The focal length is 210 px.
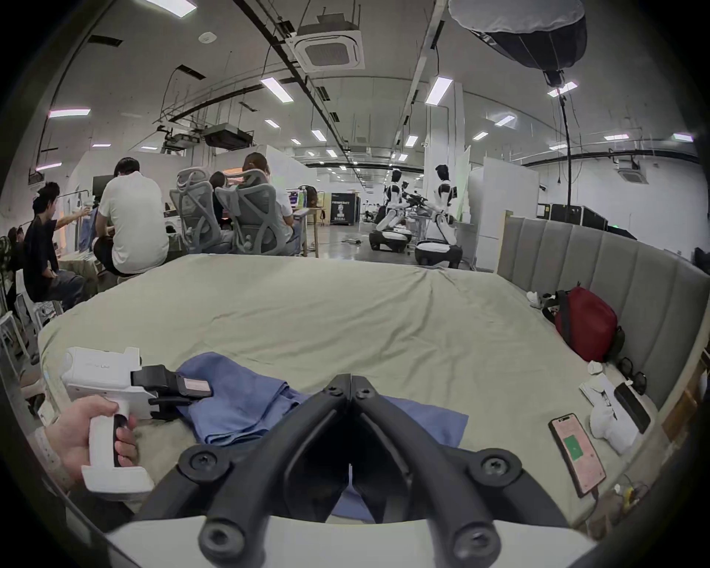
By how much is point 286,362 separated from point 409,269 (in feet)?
2.647

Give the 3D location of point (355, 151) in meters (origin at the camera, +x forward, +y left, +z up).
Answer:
(6.953, -0.037, 5.039)

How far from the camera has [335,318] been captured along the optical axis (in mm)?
527

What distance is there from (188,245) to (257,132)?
6.770 m

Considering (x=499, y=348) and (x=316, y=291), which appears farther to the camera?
(x=316, y=291)

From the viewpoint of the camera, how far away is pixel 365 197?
6.995 m

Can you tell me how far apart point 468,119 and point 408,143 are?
88.65 inches

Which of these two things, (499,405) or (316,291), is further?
(316,291)

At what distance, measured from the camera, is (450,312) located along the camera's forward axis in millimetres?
589

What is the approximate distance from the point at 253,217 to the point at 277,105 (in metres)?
6.569

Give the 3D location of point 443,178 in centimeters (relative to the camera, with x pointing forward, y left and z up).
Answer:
(267.3, -129.7, 155.5)

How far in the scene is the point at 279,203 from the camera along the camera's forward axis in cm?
132.5

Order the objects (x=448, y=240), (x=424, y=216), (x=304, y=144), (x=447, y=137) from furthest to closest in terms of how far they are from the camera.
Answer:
(x=304, y=144) > (x=447, y=137) > (x=424, y=216) > (x=448, y=240)

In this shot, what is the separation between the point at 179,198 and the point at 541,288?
7.927 ft

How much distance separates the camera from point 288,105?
489.9 centimetres

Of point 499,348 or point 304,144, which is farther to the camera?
point 304,144

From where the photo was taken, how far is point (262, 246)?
148.7cm

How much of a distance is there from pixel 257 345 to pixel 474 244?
3.301 m

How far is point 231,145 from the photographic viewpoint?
527.0 centimetres

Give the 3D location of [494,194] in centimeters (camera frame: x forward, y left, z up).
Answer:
(245.8, -204.7, 130.9)

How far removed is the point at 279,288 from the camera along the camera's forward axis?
699 mm

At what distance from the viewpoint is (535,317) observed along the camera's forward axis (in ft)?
1.818

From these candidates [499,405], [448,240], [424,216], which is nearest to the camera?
[499,405]
